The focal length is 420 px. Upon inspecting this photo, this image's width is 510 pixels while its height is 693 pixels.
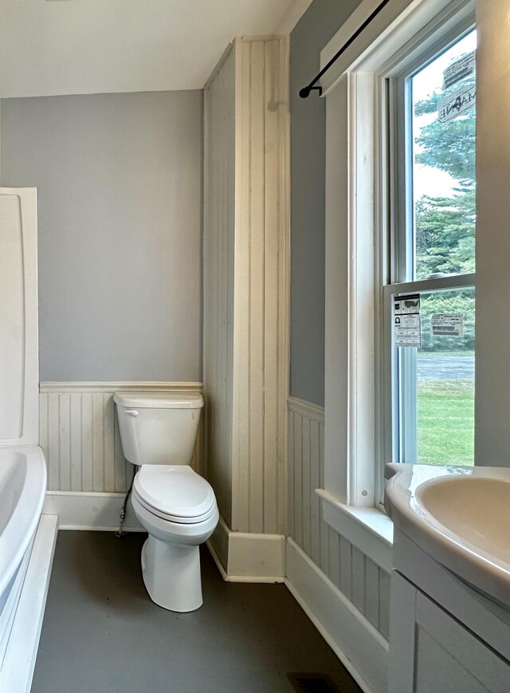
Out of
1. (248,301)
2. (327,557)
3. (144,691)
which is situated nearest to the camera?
(144,691)

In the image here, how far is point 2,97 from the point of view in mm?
2426

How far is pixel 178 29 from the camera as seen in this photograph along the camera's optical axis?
6.42 ft

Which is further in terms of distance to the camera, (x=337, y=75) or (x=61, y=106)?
(x=61, y=106)

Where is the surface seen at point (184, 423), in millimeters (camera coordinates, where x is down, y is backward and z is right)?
(408, -2215, -373)

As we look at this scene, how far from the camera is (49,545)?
209cm

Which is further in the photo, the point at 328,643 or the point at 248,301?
the point at 248,301

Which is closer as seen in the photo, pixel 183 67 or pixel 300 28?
pixel 300 28

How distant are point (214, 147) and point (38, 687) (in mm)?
2429

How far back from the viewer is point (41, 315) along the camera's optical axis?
96.7 inches

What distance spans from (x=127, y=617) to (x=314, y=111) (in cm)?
219

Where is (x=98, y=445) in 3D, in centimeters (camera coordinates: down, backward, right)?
(58, -246, -92)

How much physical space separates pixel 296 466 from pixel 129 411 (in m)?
0.92

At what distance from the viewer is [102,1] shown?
178cm

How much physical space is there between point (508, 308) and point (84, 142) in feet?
8.02

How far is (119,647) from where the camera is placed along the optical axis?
1520 millimetres

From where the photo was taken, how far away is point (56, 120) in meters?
2.45

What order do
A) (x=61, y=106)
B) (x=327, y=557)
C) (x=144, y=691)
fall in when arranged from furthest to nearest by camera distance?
(x=61, y=106) > (x=327, y=557) > (x=144, y=691)

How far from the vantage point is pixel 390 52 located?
4.46 feet

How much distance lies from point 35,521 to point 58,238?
1.68m

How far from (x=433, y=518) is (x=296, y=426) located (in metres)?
1.30

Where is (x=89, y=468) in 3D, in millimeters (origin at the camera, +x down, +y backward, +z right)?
(715, -2459, -970)

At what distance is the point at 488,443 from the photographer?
3.17ft
